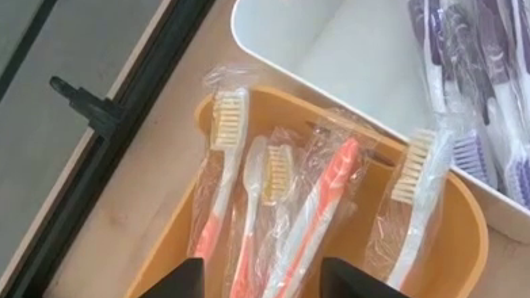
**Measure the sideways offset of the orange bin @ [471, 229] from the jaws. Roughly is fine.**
right 8 cm

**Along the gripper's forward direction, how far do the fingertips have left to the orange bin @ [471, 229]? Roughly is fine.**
5 cm

